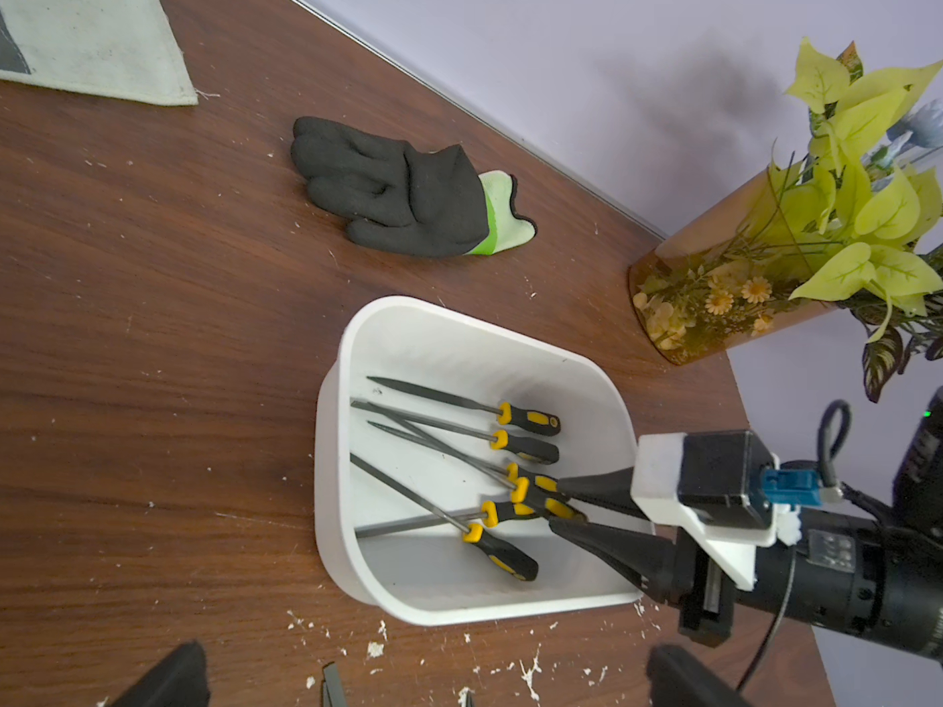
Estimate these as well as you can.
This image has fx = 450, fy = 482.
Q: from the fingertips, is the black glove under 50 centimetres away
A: yes
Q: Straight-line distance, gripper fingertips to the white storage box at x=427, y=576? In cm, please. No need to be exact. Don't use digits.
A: nineteen centimetres
